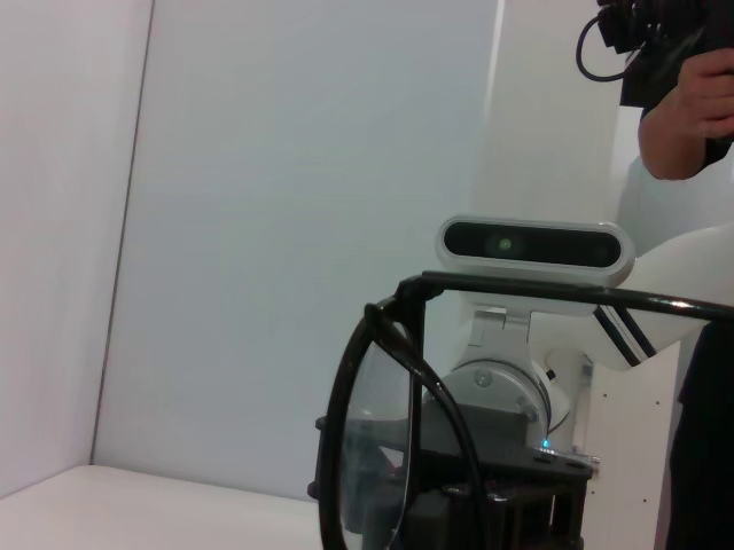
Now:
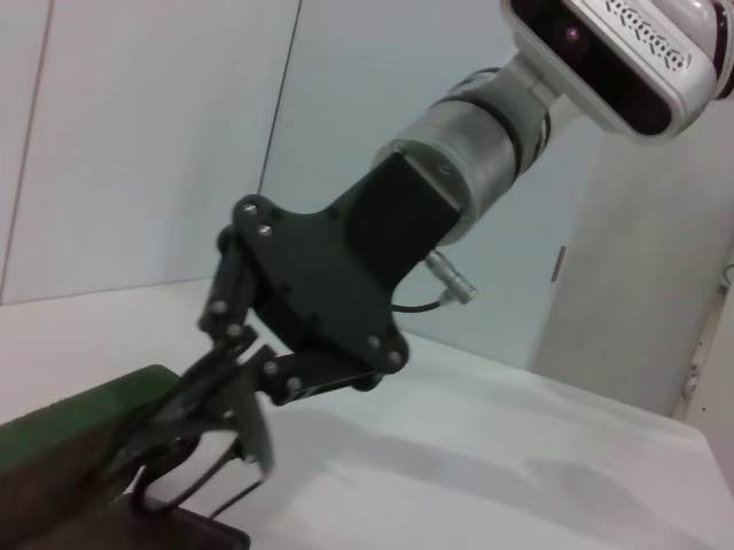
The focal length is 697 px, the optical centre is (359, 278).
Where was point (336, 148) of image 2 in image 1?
[192, 303]
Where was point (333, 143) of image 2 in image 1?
[187, 298]
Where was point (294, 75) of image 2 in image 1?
[134, 229]
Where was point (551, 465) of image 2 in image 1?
out of view
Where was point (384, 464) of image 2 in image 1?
out of view
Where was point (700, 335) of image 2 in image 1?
[574, 417]
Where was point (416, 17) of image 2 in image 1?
[263, 161]
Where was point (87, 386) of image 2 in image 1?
out of view
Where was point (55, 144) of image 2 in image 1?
out of view
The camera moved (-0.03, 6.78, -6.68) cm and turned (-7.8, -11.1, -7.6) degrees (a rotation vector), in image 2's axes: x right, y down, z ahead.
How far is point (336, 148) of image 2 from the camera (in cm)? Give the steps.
Match in image 1: (192, 303)
Lens distortion: small
With the camera's turn undone = (192, 303) rotated by (7.8, 11.1, 7.6) degrees = (334, 195)
Shift in y = 195 − 148 = 47 px
Pixels from centre = 195 − 278 = -83 px
Depth = (focal length × move down − pixels from centre × move ahead) ÷ shift = (697 × 6.78 − (-83) × (-6.68)) ÷ 47 = (4725.66 − 554.44) ÷ 47 = 4171.22 ÷ 47 = 88.7 cm
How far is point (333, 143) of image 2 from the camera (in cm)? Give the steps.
Match in image 1: (187, 298)
Lens distortion: small
With the camera's turn undone = (187, 298) rotated by (7.8, 11.1, 7.6) degrees = (330, 190)
Shift in y = 190 − 143 = 47 px
Pixels from centre = 190 − 278 = -88 px
Depth = (focal length × move down − pixels from centre × move ahead) ÷ shift = (697 × 6.78 − (-88) × (-6.68)) ÷ 47 = (4725.66 − 587.84) ÷ 47 = 4137.82 ÷ 47 = 88.0 cm
